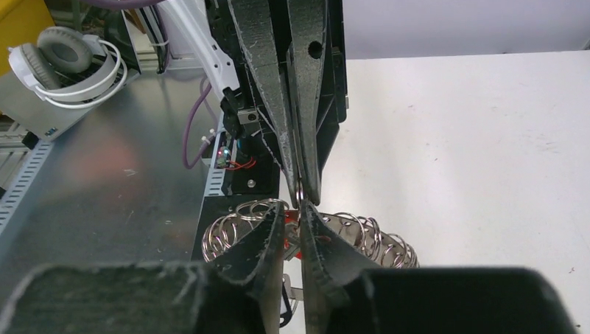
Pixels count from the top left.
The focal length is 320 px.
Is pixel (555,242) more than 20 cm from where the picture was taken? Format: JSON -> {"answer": true}
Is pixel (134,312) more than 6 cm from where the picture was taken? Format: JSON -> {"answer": false}
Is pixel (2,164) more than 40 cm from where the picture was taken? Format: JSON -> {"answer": true}
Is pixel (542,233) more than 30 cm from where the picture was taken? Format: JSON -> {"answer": true}
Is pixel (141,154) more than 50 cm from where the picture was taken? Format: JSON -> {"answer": true}
